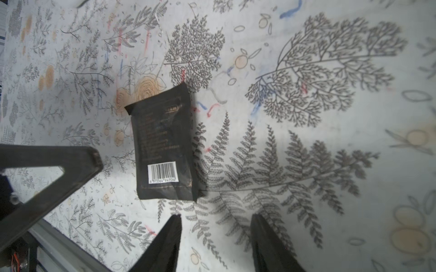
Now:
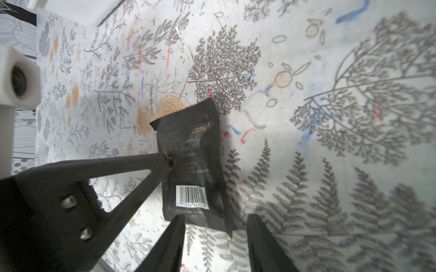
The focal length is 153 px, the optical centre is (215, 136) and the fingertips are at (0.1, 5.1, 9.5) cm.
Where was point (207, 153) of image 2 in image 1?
[178, 130]
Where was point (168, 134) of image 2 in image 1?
[142, 117]
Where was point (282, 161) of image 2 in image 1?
[238, 130]
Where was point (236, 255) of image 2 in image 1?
[200, 214]
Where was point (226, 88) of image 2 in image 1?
[197, 69]
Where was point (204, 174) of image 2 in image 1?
[175, 149]
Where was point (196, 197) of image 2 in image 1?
[167, 172]
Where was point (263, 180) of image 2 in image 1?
[223, 147]
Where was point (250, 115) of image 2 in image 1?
[215, 92]
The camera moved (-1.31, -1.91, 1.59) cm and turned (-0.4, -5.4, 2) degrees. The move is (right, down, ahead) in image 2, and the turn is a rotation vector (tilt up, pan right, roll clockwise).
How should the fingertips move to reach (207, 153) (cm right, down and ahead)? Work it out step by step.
Match in image 1: (178, 130)
Lens distortion: small, but non-square pixels can throw off triangulation
Depth ≈ 10.9 cm
Right of the camera = (x - centre x) · depth / focal length = (207 - 215) · 10.9 / 153 = -0.6 cm
Down from the camera = (y - centre y) · depth / focal length = (153 - 136) · 10.9 / 153 = 1.2 cm
Offset = (right, down, depth) - fingertips = (-0.6, 1.2, 10.9) - (0.1, 5.1, 9.5) = (-0.7, -3.9, 1.4) cm
Would closing now pinch that exact spot? no
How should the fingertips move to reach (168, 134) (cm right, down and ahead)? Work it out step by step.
Match in image 1: (142, 117)
Lens distortion: small, but non-square pixels can throw off triangulation
Depth ≈ 13.2 cm
Right of the camera = (x - centre x) · depth / focal length = (168 - 215) · 13.2 / 153 = -4.1 cm
Down from the camera = (y - centre y) · depth / focal length = (134 - 136) · 13.2 / 153 = -0.2 cm
Offset = (right, down, depth) - fingertips = (-4.1, -0.2, 13.2) - (0.1, 5.1, 9.5) = (-4.2, -5.3, 3.7) cm
Would closing now pinch that exact spot? no
